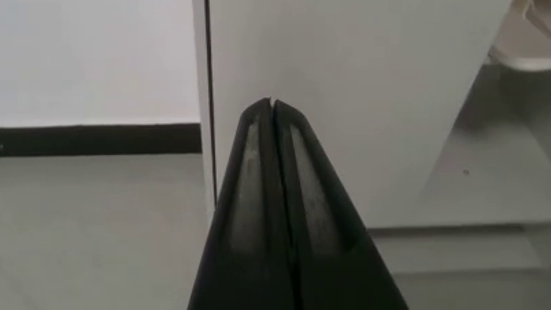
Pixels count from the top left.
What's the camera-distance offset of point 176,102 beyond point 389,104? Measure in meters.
0.331
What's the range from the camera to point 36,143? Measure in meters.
0.802
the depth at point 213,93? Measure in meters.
0.406
